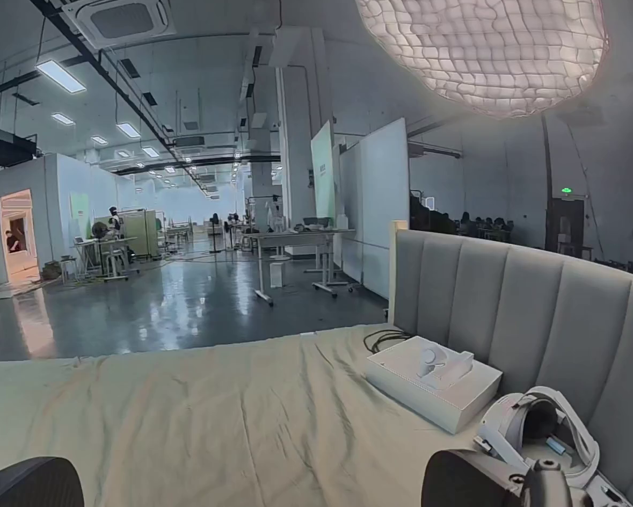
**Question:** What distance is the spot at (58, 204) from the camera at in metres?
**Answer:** The depth of the spot at (58, 204) is 4.99 m.

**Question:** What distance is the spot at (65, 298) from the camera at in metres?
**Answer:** The depth of the spot at (65, 298) is 3.58 m.

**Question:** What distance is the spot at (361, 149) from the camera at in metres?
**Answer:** The depth of the spot at (361, 149) is 3.60 m.

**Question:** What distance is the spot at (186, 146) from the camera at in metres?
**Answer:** The depth of the spot at (186, 146) is 6.90 m.

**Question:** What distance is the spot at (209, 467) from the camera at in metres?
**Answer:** The depth of the spot at (209, 467) is 0.40 m.

